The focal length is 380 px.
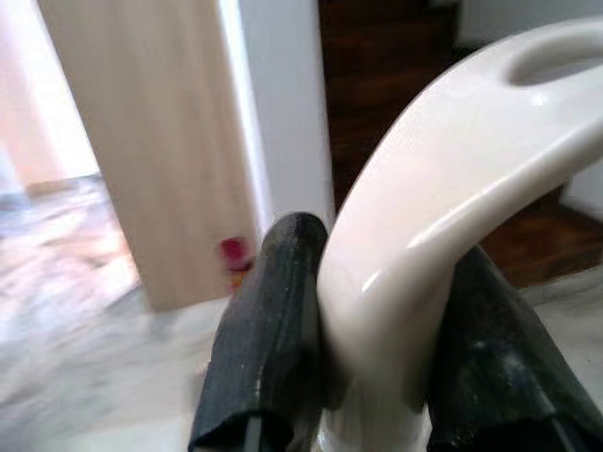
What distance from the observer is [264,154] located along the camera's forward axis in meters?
0.84

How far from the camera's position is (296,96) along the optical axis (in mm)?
800

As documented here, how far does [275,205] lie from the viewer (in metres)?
0.88

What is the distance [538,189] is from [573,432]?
47 millimetres

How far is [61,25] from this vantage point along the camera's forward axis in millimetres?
909

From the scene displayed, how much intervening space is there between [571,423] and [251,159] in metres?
0.91

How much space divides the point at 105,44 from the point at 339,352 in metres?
1.11

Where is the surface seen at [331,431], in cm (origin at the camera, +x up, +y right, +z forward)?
(-4.2, 0.6, 7.5)

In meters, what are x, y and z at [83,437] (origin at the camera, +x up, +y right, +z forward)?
(-0.518, -0.520, 0.902)

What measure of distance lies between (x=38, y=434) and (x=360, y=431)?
1.18 meters

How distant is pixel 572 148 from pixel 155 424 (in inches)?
41.81

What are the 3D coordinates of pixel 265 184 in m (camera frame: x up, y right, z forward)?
(0.081, -0.084, 0.865)

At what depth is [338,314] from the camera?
2.39 inches

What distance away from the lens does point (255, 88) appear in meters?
0.77

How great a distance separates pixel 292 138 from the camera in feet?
2.75

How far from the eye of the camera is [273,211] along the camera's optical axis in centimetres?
88.4

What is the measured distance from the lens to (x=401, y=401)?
6.6cm
